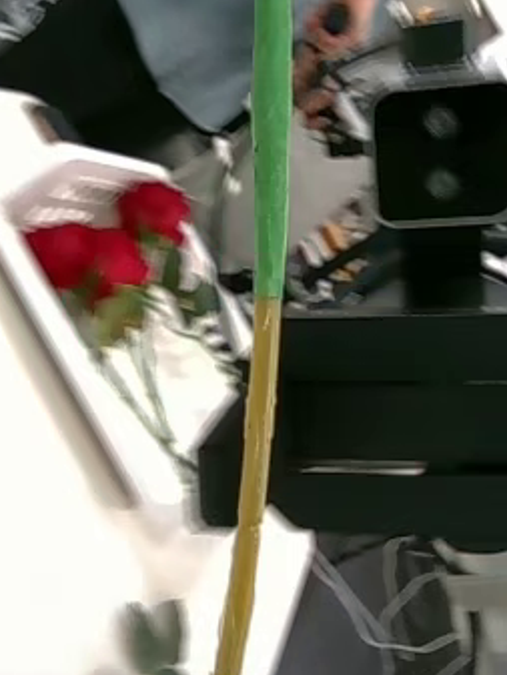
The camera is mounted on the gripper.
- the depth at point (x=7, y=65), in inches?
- It's roughly 55 in from the lens.
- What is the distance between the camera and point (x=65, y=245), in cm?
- Approximately 75 cm.
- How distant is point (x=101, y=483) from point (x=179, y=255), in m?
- About 0.27 m apart.
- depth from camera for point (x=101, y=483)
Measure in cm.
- That's 72 cm.
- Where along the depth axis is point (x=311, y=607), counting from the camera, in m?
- The depth is 2.80 m.
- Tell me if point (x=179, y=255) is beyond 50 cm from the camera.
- yep
